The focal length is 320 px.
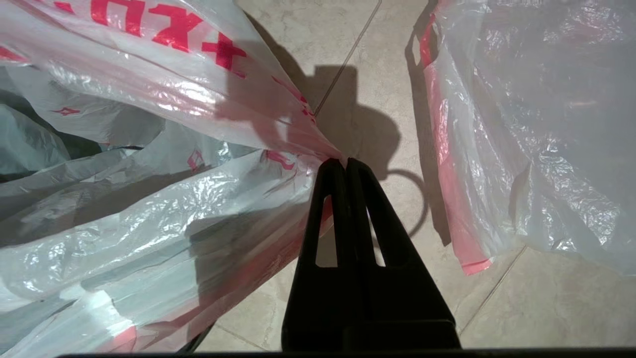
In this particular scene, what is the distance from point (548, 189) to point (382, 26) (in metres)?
0.232

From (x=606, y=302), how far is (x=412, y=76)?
37.2 cm

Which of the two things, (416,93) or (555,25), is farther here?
(416,93)

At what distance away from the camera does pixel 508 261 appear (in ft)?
1.291

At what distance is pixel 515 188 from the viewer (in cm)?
27.7

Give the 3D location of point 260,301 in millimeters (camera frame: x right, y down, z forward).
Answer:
(-75, 154, 408)

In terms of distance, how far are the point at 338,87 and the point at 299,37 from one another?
0.070 m

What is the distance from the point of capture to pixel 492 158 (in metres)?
0.280

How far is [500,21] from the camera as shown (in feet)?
0.889

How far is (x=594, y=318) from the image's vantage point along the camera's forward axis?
1.318 feet

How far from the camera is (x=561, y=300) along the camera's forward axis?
0.399 metres

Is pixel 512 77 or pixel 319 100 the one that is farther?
pixel 319 100

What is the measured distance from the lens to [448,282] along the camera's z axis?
399 mm

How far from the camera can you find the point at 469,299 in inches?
15.82

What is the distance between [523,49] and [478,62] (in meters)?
0.039

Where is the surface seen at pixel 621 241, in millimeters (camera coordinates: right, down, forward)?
(268, 55, 283)

